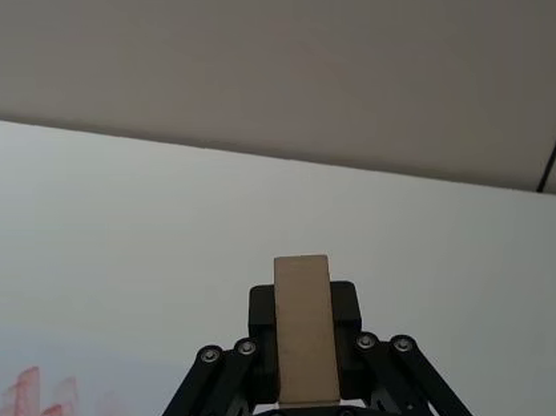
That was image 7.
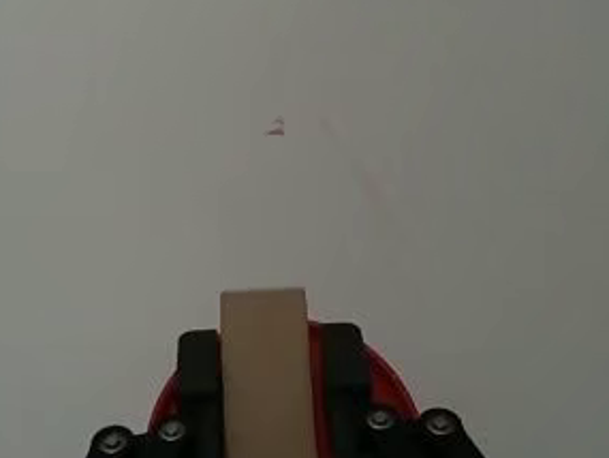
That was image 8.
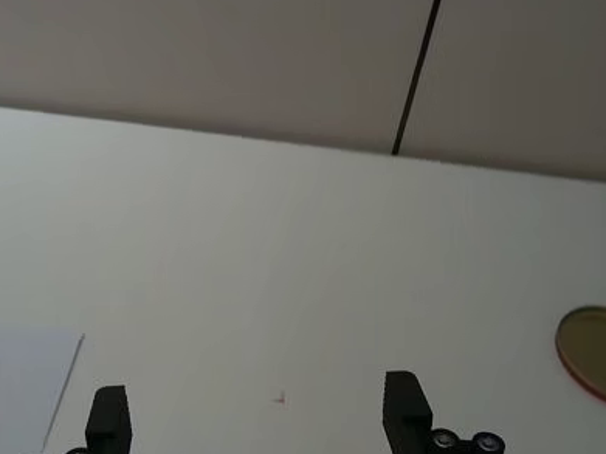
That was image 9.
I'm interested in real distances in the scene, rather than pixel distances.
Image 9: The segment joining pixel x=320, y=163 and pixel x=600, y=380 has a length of 21.0 centimetres.
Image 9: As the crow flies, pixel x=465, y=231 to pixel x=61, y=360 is 25.3 centimetres.
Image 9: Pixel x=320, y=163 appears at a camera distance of 42.3 centimetres.
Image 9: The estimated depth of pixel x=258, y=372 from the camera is 30.4 centimetres.
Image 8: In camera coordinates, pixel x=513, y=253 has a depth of 23.2 centimetres.
